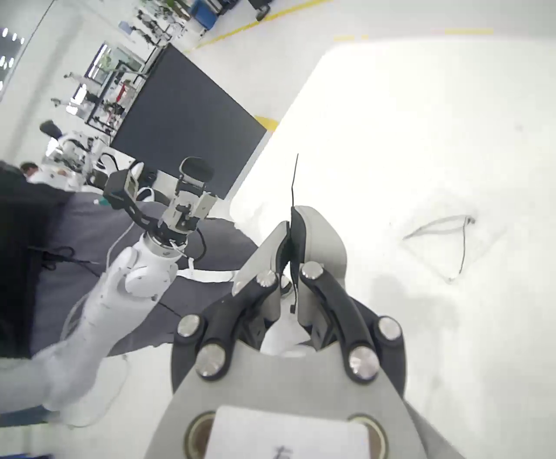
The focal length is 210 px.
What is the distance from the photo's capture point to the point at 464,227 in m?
0.290

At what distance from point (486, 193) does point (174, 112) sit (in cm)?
160.2

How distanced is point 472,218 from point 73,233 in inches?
31.87

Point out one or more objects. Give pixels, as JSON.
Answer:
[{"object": "zip tie", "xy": [293, 188]}, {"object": "thin looped strand", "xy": [435, 226]}]

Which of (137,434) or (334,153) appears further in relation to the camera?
(137,434)

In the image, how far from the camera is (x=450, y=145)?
0.333 m

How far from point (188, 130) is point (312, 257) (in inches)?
63.61

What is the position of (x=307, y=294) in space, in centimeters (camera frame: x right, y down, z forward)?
(0.9, 3.0, 8.6)

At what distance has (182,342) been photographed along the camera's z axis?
6.6 cm

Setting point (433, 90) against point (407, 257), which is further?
point (433, 90)

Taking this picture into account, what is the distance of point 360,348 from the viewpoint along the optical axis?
0.196 ft

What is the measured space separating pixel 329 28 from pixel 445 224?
227.6 centimetres

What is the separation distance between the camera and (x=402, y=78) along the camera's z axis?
42.3cm

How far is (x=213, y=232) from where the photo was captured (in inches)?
28.67

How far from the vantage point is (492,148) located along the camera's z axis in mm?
296

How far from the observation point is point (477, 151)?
1.008 feet

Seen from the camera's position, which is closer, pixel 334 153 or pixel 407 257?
pixel 407 257

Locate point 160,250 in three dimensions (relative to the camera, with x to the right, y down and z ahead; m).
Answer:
(-0.224, 0.054, 0.365)
